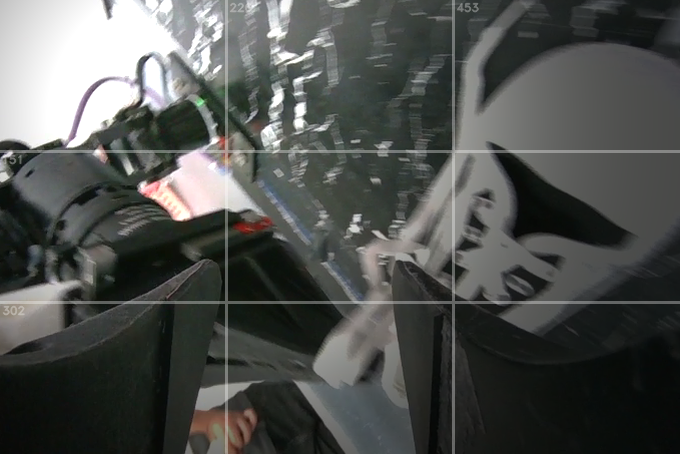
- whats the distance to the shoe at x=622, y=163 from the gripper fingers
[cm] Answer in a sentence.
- Right now, the shoe at x=622, y=163 is 12.0 cm from the gripper tips.
